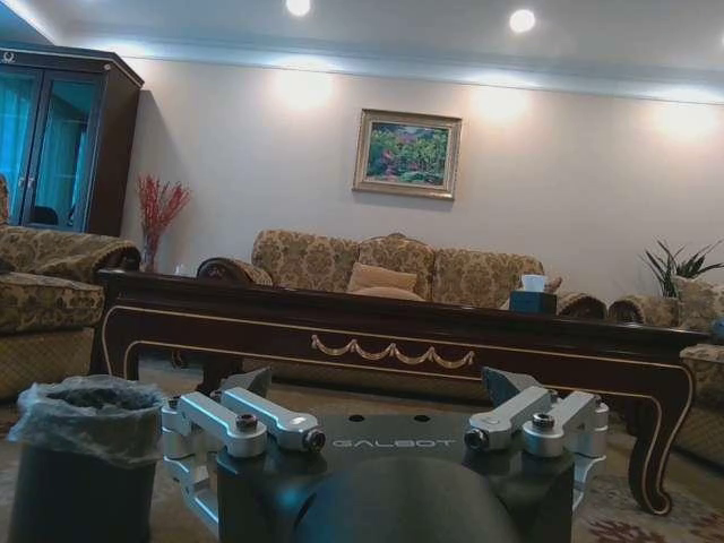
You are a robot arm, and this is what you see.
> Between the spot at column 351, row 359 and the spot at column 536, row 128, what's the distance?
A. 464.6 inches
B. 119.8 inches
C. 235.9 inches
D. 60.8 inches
B.
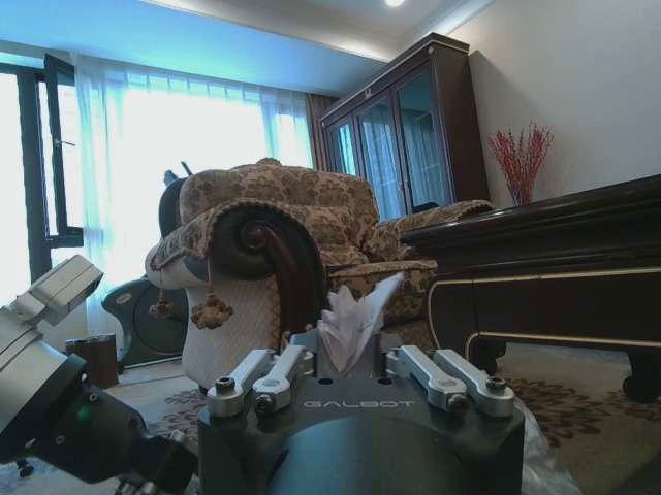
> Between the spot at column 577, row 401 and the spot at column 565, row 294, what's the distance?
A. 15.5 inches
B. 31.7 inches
B.
